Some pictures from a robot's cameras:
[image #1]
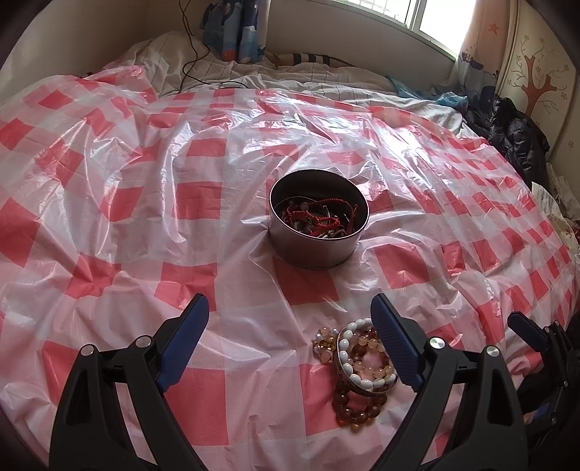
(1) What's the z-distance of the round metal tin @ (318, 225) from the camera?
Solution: 20.3 cm.
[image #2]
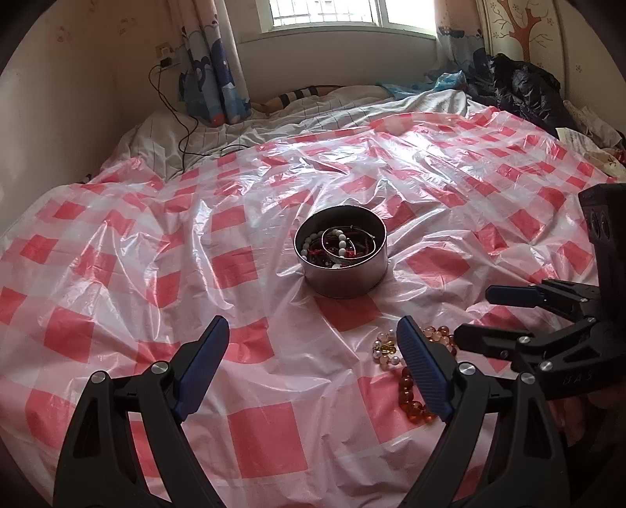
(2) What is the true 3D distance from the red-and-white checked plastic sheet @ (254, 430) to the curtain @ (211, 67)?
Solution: 101.3 cm.
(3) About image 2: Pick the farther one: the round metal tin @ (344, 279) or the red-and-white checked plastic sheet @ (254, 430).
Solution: The round metal tin.
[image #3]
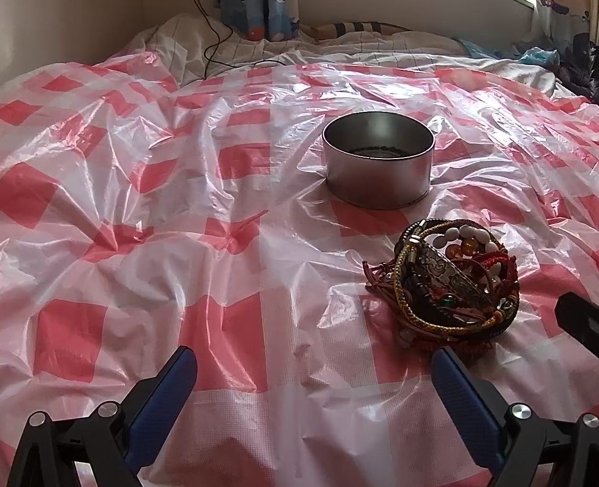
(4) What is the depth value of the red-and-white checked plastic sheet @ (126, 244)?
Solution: 22.1 cm.
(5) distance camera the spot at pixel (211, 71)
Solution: 67.9 cm.
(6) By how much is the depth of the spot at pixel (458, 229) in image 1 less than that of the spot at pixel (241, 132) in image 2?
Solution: 49.0 cm.
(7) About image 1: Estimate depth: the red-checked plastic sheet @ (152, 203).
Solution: 21.5 cm.
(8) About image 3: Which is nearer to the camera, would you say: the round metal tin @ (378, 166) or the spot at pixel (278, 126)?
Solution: The round metal tin @ (378, 166).
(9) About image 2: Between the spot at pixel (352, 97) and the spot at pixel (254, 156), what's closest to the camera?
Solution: The spot at pixel (254, 156).
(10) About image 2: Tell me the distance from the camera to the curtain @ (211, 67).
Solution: 63.4 cm.
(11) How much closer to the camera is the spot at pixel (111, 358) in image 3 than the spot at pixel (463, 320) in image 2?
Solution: 5.4 cm.
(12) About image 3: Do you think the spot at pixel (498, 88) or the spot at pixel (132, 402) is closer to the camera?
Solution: The spot at pixel (132, 402).
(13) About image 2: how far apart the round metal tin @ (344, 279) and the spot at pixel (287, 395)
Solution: 11.6 cm.
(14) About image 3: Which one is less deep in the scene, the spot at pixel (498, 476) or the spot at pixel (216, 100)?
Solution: The spot at pixel (498, 476).
